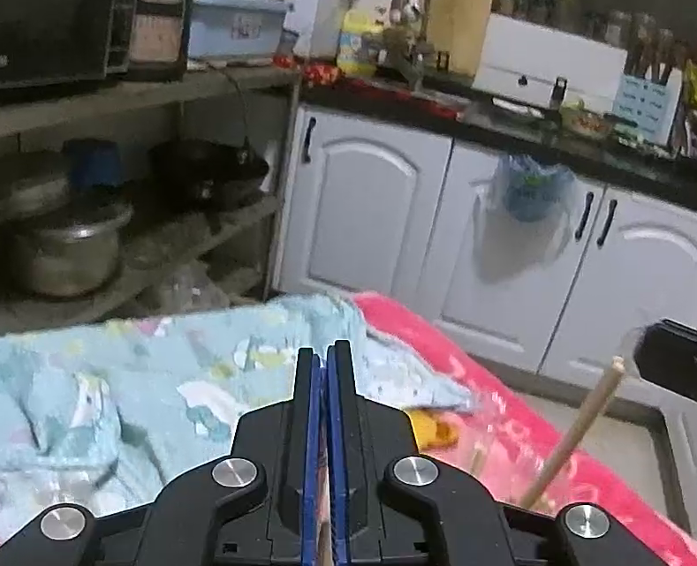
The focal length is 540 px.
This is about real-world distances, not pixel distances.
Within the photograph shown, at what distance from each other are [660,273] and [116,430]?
4.379 ft

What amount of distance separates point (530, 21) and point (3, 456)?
1876mm

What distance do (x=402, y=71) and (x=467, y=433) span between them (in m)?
1.406

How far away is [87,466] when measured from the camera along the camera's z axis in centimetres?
34.8

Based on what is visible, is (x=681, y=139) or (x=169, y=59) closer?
(x=169, y=59)

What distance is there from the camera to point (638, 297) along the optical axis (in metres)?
1.312

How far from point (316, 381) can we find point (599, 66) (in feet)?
6.101

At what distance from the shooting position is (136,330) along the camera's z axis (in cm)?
56.9

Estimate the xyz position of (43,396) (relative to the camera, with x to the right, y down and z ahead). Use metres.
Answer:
(-0.236, 0.093, 0.373)

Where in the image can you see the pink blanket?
[618, 505]

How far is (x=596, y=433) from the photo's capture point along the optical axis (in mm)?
1441

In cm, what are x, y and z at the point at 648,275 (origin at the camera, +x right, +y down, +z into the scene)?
(79.0, -0.5, 128.1)

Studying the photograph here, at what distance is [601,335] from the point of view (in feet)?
4.563

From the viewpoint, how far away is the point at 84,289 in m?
0.835

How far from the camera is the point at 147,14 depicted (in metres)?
0.776

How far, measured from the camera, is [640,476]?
129.0 centimetres

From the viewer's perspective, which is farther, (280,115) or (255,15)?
(280,115)

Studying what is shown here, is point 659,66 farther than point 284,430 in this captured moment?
Yes
